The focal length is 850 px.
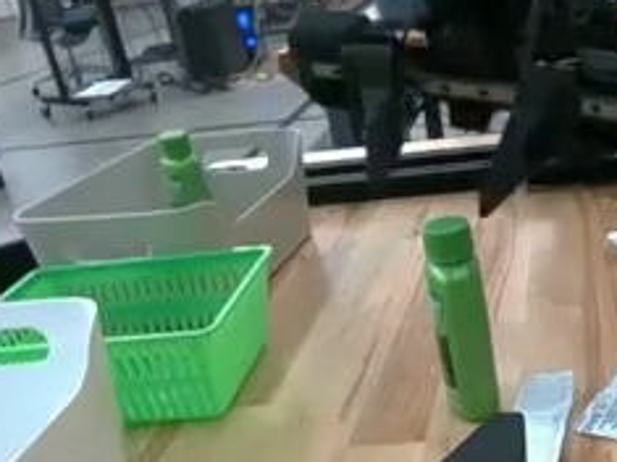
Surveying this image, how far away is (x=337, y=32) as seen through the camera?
0.461m

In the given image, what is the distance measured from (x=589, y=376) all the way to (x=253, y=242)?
0.910 feet

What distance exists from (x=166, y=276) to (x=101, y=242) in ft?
0.169

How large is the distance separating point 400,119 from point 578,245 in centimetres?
20.6

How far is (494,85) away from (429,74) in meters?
0.036

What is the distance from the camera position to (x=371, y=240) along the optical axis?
0.668 meters

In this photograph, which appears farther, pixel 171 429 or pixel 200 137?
pixel 200 137

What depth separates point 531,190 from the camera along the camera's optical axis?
697mm

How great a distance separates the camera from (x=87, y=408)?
41.1cm

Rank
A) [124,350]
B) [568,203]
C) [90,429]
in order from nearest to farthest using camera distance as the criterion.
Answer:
[90,429]
[124,350]
[568,203]

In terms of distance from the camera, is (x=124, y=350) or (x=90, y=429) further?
(x=124, y=350)

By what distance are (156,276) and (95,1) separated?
4.127 metres

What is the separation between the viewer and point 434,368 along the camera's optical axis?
466mm

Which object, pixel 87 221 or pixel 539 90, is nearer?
pixel 539 90

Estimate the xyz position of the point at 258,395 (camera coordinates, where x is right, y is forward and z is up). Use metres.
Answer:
(-0.026, 0.483, -0.091)

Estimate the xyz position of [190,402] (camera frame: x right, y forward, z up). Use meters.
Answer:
(-0.060, 0.466, -0.091)

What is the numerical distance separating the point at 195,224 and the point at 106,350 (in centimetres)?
13.7

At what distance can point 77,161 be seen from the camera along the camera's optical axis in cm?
403.5

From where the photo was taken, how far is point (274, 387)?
0.488 m

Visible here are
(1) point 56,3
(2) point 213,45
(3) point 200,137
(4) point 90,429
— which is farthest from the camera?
(1) point 56,3

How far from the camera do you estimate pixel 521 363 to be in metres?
0.447

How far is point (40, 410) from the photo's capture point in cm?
46.2

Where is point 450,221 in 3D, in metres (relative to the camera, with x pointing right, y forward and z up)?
(0.065, 0.388, 0.005)
